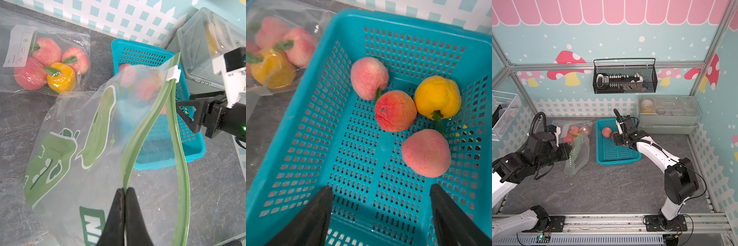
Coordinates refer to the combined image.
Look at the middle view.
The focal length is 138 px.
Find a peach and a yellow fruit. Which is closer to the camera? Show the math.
Peach: pixel (425, 153), depth ≈ 19.3 cm
Yellow fruit: pixel (437, 97), depth ≈ 21.6 cm
Compare the depths: 19.3 < 21.6
Answer: peach
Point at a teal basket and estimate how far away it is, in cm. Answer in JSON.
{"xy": [399, 19], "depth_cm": 21.4}
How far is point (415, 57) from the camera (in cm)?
25.3
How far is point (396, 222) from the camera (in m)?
0.233
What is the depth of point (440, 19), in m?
0.365
